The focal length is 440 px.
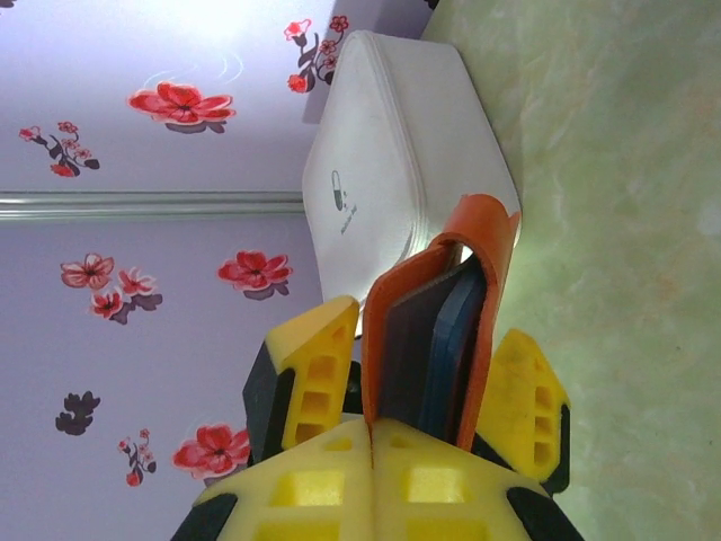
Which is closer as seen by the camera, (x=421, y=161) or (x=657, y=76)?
(x=657, y=76)

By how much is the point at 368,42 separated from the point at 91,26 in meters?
0.275

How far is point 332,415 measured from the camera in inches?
6.28

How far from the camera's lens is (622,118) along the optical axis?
254mm

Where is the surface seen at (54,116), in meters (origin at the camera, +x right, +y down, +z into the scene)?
(-0.364, -0.182, 0.510)

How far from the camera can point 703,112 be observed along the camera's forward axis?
21.4 cm

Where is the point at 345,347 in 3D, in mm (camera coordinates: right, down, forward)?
(-7, 28, 164)

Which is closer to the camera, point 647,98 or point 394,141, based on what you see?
point 647,98

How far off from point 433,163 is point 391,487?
280mm

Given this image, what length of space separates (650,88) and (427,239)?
154 millimetres

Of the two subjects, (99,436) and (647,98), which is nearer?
(647,98)

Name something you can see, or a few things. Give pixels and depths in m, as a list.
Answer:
- card holder (429, 325): 0.103 m

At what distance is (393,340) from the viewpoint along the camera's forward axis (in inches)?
3.73

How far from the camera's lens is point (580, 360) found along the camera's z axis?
293 mm

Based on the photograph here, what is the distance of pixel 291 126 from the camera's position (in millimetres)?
606

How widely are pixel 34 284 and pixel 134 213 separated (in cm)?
16.8

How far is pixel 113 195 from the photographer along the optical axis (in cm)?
66.7

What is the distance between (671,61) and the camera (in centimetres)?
22.6
